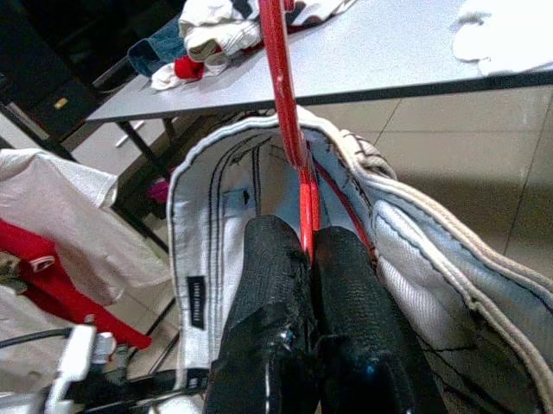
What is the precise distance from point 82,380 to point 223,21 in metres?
0.660

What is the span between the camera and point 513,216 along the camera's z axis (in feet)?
3.109

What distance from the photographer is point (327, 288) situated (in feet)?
0.223

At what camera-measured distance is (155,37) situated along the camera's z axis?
3.007 ft

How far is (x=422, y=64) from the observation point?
0.416 metres

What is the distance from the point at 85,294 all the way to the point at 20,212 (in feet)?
0.970

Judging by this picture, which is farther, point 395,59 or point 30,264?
point 30,264

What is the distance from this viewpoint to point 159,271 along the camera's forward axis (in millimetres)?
1015

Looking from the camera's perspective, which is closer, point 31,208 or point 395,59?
point 395,59

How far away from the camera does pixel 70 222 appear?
2.714ft

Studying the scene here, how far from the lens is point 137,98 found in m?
0.963

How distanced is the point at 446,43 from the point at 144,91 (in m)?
0.788

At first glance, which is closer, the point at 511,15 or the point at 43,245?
the point at 511,15

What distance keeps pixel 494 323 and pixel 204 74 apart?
2.633 ft

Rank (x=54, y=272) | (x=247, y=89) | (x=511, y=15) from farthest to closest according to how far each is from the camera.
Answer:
(x=54, y=272) → (x=247, y=89) → (x=511, y=15)

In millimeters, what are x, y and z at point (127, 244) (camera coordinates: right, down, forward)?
(-399, 111, 924)

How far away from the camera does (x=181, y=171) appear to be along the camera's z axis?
0.131 metres

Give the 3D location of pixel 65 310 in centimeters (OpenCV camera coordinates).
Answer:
(-55.9, 28.3, 91.1)

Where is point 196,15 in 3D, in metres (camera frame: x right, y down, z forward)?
(-0.167, -0.389, 0.716)

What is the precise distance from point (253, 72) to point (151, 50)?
0.427 meters

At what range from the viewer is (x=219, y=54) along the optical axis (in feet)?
2.295

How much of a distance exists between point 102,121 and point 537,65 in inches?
37.42

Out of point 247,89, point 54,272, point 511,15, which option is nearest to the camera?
point 511,15
